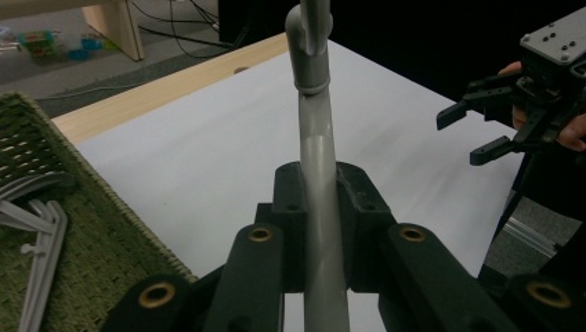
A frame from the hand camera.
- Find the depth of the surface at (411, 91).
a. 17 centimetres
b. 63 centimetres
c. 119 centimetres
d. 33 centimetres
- b
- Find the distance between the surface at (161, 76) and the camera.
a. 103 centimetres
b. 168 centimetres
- b
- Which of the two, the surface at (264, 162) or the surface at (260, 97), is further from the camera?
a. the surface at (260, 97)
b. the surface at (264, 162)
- a
